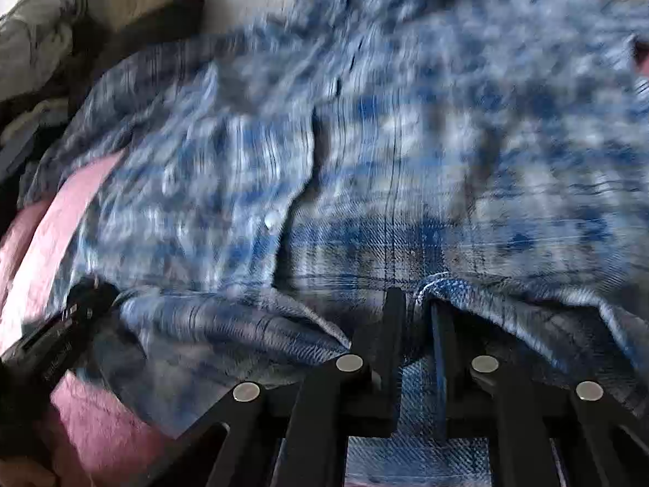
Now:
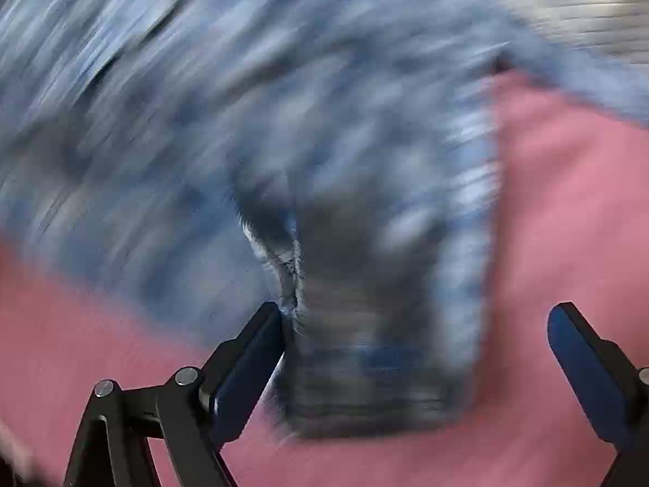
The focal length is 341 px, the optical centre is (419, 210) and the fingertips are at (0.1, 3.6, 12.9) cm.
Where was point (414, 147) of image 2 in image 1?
[645, 161]
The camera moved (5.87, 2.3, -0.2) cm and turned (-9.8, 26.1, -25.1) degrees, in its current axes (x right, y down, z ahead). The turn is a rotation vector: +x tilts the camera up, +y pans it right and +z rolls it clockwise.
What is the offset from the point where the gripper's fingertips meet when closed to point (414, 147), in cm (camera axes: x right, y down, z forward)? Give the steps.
Same point in image 1: (645, 161)
Lens distortion: too large to triangulate
Estimated depth: about 21.6 cm
Right of the camera = (x - centre x) * depth / focal length = (414 - 419) * 21.6 / 341 = -0.3 cm
Down from the camera = (y - centre y) * depth / focal length = (147 - 210) * 21.6 / 341 = -4.0 cm
Offset = (right, down, depth) - fingertips = (-0.3, -4.0, 21.6) - (0.1, 3.6, 12.9) = (-0.4, -7.6, 8.7) cm
Between the fingers? no
